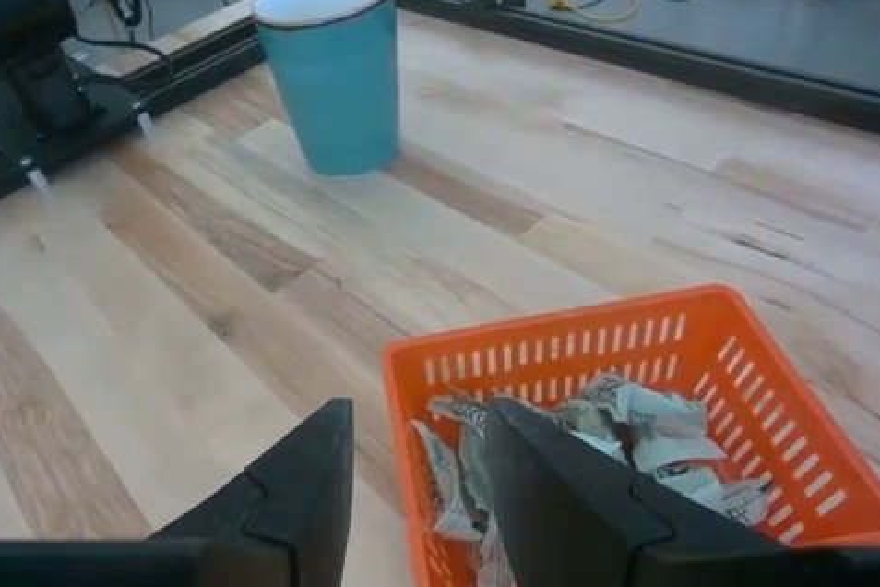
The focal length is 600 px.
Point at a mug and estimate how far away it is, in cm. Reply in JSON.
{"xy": [331, 74], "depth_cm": 39.4}
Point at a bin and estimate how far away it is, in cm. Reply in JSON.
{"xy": [731, 381], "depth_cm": 25.6}
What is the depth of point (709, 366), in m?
0.267
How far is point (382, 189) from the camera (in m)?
0.437
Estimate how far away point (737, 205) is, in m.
0.368
